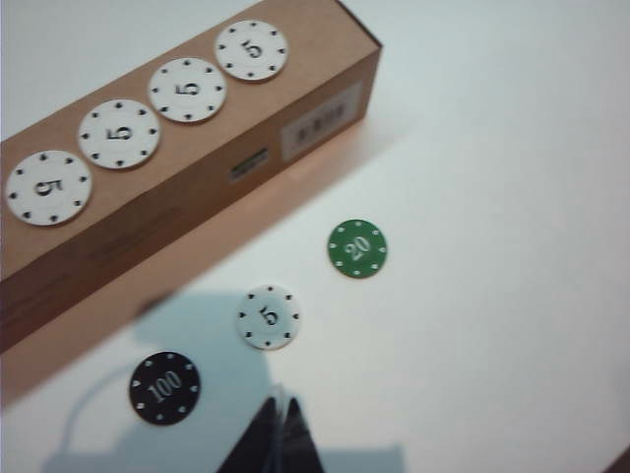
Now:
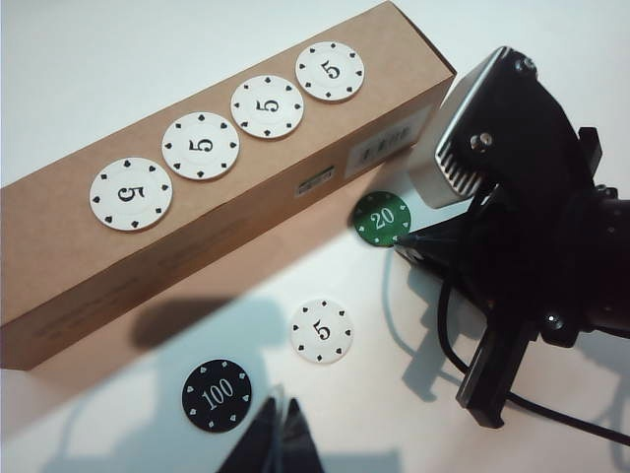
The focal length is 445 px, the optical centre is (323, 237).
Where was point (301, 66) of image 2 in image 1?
[221, 47]
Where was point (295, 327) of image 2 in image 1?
[242, 315]
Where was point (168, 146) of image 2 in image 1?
[85, 136]
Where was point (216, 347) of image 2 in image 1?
[160, 339]
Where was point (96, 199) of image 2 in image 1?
[13, 195]
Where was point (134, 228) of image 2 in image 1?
[53, 222]
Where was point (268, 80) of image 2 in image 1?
[187, 63]
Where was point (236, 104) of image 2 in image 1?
[154, 90]
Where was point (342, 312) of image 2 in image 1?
[288, 297]
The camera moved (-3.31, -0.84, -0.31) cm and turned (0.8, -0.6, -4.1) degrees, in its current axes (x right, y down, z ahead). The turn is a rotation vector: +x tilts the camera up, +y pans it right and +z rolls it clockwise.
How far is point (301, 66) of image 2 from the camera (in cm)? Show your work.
Same point in image 1: (221, 47)
Lens distortion: small
With the camera's turn undone = (221, 47) rotated by (-0.8, 0.6, 4.1) degrees = (240, 48)
Disparity in x = 240 - 301 = -61 px
Pixels from centre = 240 - 323 = -83 px
Depth = (focal length × move right - pixels from centre × move ahead) / disparity = (445 × (-3.31) - (-83) × (-0.31)) / (-61) = (-1472.95 - 25.73) / (-61) = -1498.68 / (-61) = 24.6 cm
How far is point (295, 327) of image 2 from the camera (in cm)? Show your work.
Same point in image 1: (242, 315)
Lens distortion: small
With the camera's turn undone = (242, 315) rotated by (-0.8, 0.6, 4.1) degrees = (241, 315)
Disparity in x = 241 - 295 = -54 px
Pixels from centre = 241 - 323 = -82 px
Depth = (focal length × move right - pixels from centre × move ahead) / disparity = (445 × (-3.31) - (-82) × (-0.31)) / (-54) = (-1472.95 - 25.42) / (-54) = -1498.37 / (-54) = 27.7 cm
